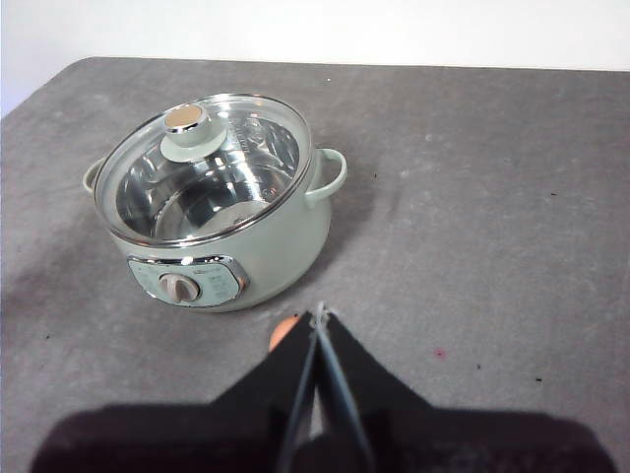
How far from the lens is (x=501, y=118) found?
0.637m

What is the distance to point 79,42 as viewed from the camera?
0.978m

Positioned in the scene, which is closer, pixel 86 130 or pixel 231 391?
pixel 231 391

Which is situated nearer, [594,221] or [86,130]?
[594,221]

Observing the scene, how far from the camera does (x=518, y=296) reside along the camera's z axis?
18.00 inches

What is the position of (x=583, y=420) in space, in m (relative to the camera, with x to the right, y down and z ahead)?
(0.219, 0.156, 0.375)

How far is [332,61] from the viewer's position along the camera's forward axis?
0.816 metres

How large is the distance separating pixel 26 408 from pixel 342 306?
350 mm

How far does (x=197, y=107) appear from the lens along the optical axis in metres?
0.452

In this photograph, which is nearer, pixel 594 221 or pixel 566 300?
pixel 566 300

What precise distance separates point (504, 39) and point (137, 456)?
2.552 ft

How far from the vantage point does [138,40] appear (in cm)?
92.2

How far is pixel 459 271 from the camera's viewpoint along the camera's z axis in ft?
1.601

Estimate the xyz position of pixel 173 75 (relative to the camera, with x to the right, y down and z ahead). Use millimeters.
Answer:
(-295, -316, 882)

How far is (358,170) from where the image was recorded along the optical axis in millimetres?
620

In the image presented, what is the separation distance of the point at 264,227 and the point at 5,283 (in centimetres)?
41.4

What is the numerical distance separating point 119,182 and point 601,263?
1.715 ft

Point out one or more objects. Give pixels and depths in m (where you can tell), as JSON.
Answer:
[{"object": "pot", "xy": [221, 237], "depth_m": 0.399}, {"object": "egg", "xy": [281, 332]}]
